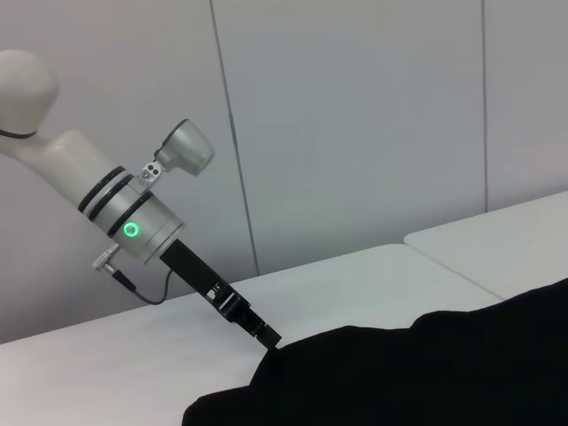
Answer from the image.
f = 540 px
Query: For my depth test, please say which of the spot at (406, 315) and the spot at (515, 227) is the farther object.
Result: the spot at (515, 227)
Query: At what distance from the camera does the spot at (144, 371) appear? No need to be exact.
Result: 567 mm
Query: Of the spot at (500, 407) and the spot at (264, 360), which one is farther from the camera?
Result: the spot at (264, 360)
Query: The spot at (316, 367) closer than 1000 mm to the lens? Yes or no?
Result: yes
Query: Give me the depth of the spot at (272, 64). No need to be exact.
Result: 734 mm
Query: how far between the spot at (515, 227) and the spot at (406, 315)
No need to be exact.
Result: 286 mm
